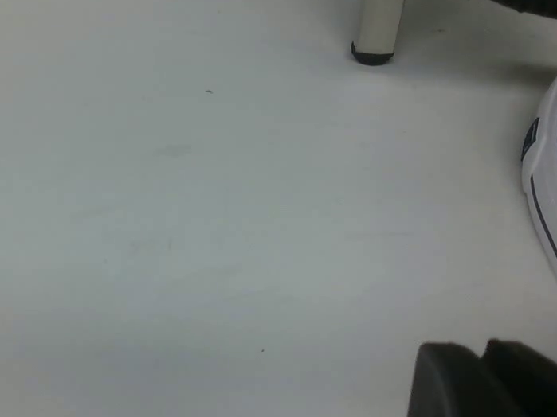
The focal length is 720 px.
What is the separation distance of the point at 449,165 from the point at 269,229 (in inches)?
3.87

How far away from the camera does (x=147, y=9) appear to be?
1.427 ft

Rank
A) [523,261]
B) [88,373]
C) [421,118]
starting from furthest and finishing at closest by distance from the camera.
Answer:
[421,118] > [523,261] > [88,373]

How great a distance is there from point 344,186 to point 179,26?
0.159m

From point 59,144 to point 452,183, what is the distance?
0.185 m

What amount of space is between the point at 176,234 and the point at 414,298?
100mm

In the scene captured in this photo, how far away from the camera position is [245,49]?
40.9 cm

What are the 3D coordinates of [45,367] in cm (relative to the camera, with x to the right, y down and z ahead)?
(-8.3, 5.7, 24.9)

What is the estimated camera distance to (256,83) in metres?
0.387

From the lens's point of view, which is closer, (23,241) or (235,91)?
(23,241)

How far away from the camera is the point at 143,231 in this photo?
0.986 ft

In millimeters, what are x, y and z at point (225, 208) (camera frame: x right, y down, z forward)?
(-23, 0, 315)

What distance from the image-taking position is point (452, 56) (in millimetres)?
421

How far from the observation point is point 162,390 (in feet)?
0.812

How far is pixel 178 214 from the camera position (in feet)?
1.018

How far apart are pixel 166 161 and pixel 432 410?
0.795 feet

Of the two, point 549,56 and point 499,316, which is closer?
point 499,316

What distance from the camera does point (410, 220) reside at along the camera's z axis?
32.2 cm

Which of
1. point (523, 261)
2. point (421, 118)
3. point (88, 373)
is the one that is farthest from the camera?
point (421, 118)

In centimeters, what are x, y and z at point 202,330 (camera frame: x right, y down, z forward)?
(-2.8, 4.6, 26.8)

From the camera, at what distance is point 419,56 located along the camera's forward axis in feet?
1.371

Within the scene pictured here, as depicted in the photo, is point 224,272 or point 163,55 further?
point 163,55

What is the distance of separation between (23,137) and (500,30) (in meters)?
0.283
